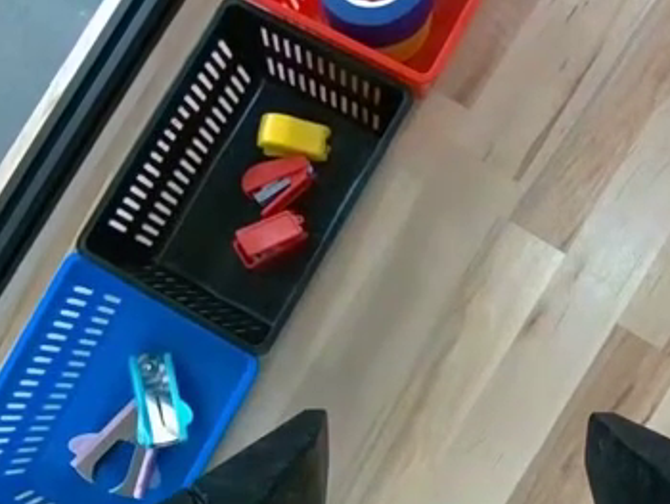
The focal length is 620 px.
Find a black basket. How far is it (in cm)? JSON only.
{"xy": [259, 69], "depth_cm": 36.0}
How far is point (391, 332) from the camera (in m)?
0.361
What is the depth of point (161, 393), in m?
0.342
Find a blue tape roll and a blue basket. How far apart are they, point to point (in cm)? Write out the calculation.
Blue tape roll: at (379, 22), depth ≈ 31.6 cm
Blue basket: at (12, 499), depth ≈ 34.2 cm
Offset across the image ≈ 32.4 cm
Depth offset = 34.2 − 31.6 = 2.6 cm
Total distance = √(offset across the image² + depth offset²) = √(32.4² + 2.6²) = 32.5 cm
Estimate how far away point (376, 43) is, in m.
0.333
